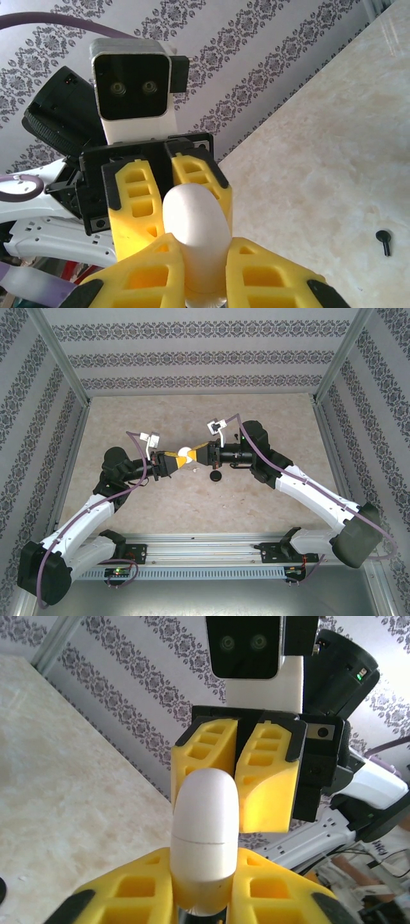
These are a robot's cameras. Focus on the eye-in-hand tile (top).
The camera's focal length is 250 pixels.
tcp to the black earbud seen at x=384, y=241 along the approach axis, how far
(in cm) 17.2
